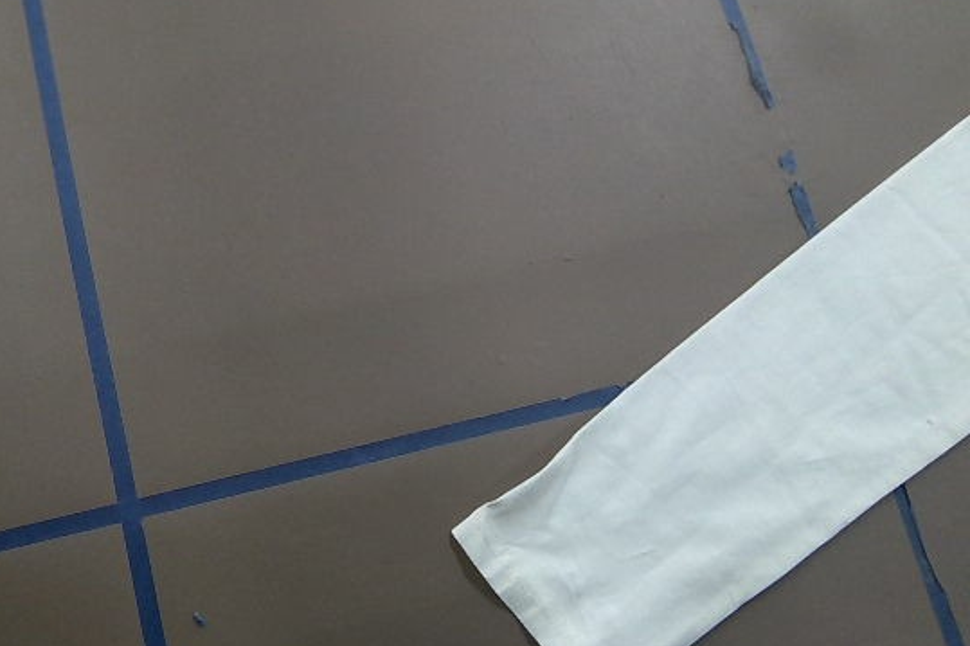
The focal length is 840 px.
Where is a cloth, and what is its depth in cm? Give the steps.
Pixel: (823, 385)
Edges: (707, 324), (858, 514)
Apparent size = sqrt((858 - 707)^2 + (514 - 324)^2) = 243 px
Physical size ≈ 12.8 cm
Depth = focal length * physical size / apparent size = 840 * 12.8 / 243 = 44.2 cm
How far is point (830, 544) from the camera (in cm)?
44.2
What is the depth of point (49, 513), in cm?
41.7
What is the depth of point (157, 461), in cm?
42.6
